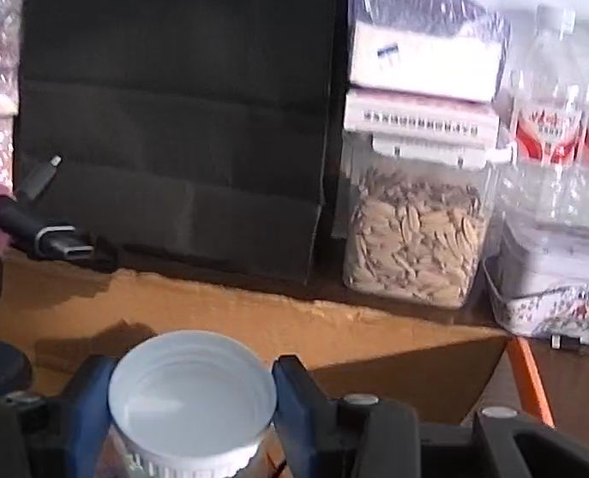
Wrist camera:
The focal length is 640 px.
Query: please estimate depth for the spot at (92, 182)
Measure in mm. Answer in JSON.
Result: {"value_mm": 492}
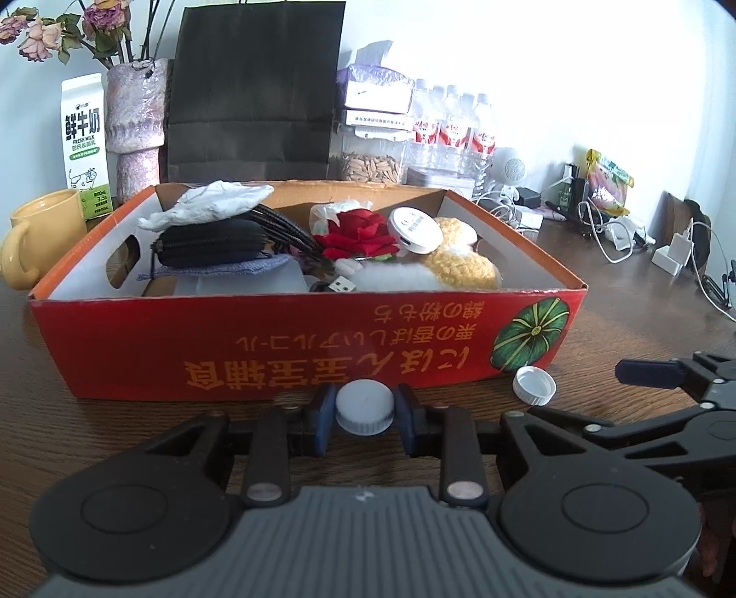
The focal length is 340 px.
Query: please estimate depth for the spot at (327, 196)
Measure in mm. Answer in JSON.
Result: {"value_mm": 344}
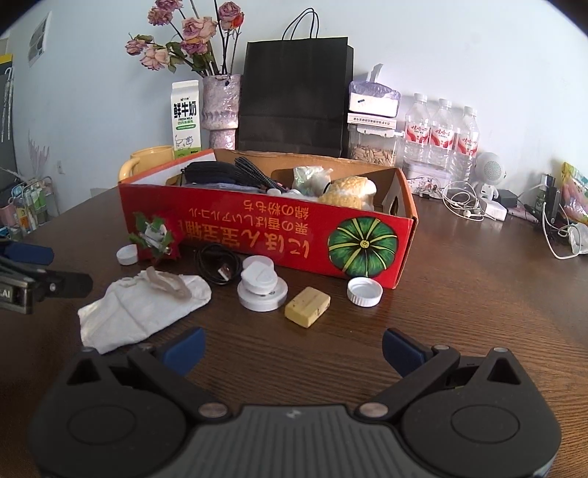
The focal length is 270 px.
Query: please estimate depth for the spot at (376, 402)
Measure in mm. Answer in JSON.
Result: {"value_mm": 59}
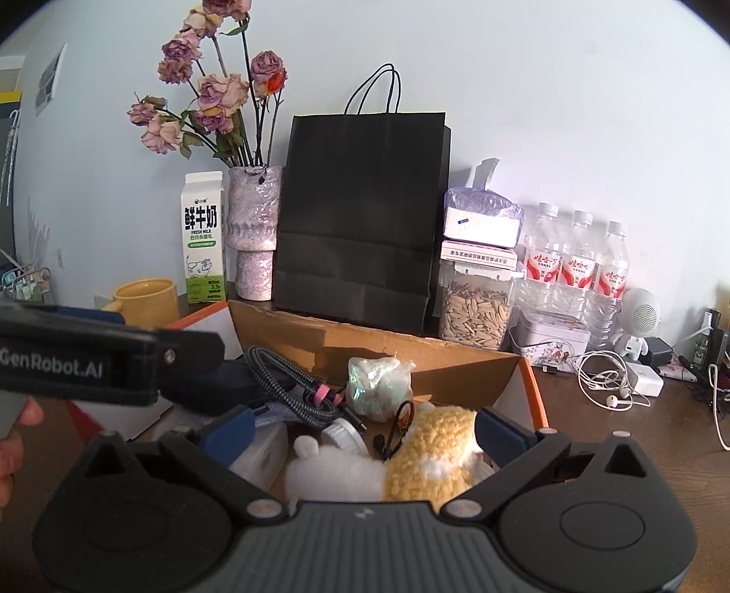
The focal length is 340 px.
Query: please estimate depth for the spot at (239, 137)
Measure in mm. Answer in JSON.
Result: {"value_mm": 469}
